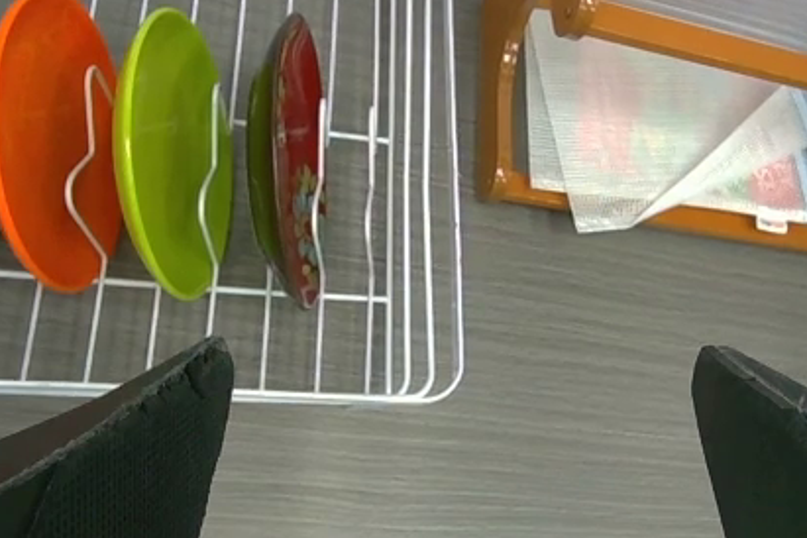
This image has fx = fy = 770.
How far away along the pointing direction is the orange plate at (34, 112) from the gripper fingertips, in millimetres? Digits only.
201
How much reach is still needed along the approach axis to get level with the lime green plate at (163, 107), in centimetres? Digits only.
21.9
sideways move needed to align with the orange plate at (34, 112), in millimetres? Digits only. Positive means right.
-206
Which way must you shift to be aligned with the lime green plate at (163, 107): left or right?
left
